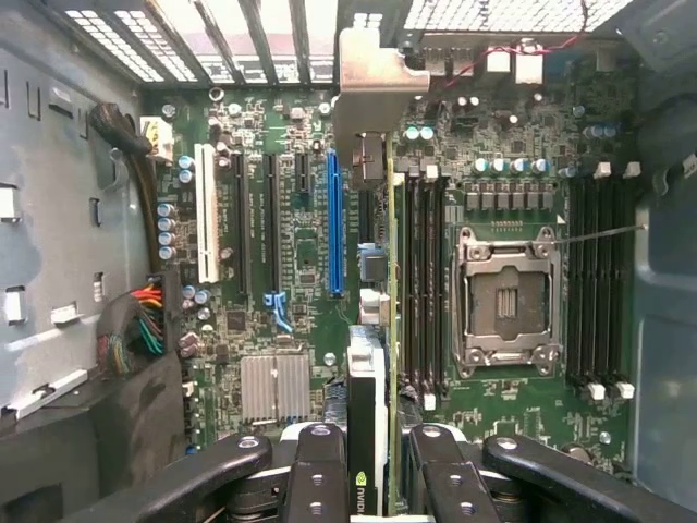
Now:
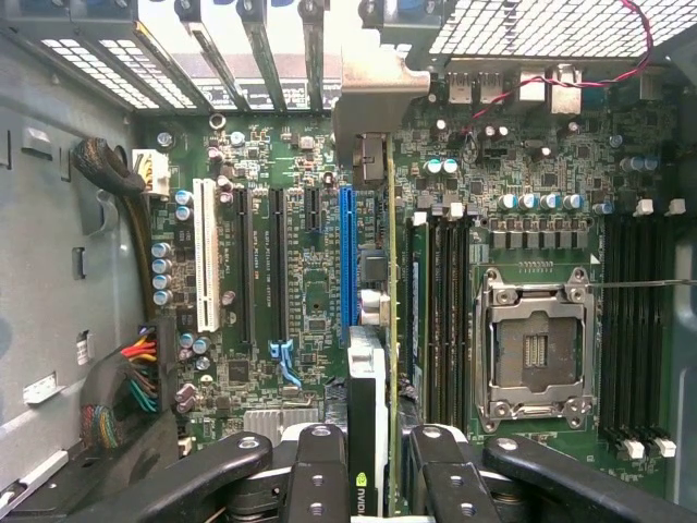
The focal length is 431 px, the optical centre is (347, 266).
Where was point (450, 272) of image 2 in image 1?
[427, 231]
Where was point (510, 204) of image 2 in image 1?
[481, 168]
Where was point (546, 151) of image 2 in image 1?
[513, 120]
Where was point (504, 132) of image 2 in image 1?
[475, 102]
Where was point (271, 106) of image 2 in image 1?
[265, 80]
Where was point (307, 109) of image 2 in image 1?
[297, 83]
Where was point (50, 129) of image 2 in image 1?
[71, 91]
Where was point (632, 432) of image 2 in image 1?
[595, 376]
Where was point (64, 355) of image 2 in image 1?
[83, 289]
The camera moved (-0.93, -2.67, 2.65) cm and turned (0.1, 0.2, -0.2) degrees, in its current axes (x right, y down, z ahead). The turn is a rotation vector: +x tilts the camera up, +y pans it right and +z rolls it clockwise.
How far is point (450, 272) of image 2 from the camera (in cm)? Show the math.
Match in image 1: (427, 231)
Lens distortion: small
With the camera's turn undone = (427, 231) rotated by (-0.1, -0.2, 0.2) degrees = (426, 232)
Parallax in y = 232 - 272 = -40 px
Pixels from centre = 232 - 266 = -34 px
Depth = (focal length * move down - pixels from centre * move ahead) / parallax = (431 * (-2.67) - (-34) * 2.65) / (-40) = (-1150.77 - (-90.1)) / (-40) = -1060.67 / (-40) = 26.5 cm
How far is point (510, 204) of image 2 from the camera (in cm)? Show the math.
Match in image 1: (481, 168)
Lens distortion: small
With the camera's turn undone = (481, 168) rotated by (-0.1, -0.2, 0.2) degrees = (480, 169)
Parallax in y = 169 - 204 = -35 px
Pixels from centre = 169 - 266 = -97 px
Depth = (focal length * move down - pixels from centre * move ahead) / parallax = (431 * (-2.67) - (-97) * 2.65) / (-35) = (-1150.77 - (-257.05)) / (-35) = -893.72 / (-35) = 25.5 cm
